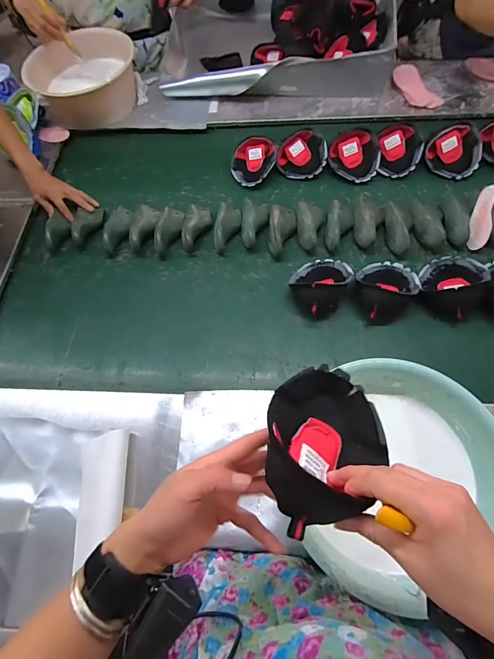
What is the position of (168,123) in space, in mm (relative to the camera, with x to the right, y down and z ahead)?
(-223, -582, 964)

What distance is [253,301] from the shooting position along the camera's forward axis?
0.743 metres

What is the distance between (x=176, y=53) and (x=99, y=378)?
3.295ft

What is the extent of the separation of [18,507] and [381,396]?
0.631m

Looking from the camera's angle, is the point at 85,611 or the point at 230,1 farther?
the point at 230,1

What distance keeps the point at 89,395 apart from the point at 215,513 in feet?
1.487

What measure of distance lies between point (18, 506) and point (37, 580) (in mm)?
116

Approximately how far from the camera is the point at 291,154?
2.859ft

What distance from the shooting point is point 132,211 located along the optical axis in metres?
0.841

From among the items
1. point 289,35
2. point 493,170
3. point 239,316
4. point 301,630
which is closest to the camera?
point 301,630

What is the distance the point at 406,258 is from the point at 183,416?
0.573 m

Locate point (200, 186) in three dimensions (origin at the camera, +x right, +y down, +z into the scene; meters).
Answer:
(-0.121, -0.374, 0.892)

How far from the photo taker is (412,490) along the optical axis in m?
0.250

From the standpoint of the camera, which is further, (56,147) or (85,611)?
(56,147)

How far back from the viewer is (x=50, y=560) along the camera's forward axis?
0.531 m

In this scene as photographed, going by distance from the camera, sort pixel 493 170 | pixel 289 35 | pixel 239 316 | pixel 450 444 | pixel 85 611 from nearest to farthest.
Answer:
pixel 85 611
pixel 450 444
pixel 239 316
pixel 493 170
pixel 289 35

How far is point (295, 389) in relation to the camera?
0.321 meters

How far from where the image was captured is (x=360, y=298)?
2.260 ft

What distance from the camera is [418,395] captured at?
546 mm

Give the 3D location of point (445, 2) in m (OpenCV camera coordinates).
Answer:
(0.520, -0.855, 0.890)

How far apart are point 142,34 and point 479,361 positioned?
1.171m

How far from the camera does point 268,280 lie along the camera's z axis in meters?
0.766
